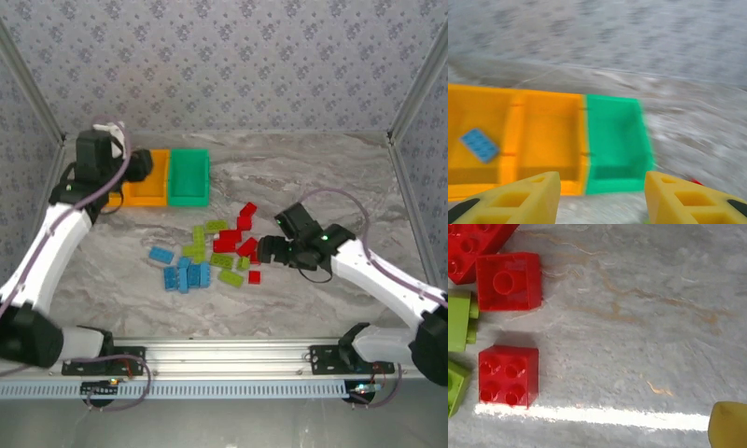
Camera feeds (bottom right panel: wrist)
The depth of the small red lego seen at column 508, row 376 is 7 inches.
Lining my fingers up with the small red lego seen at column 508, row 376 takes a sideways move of 1 inch left.
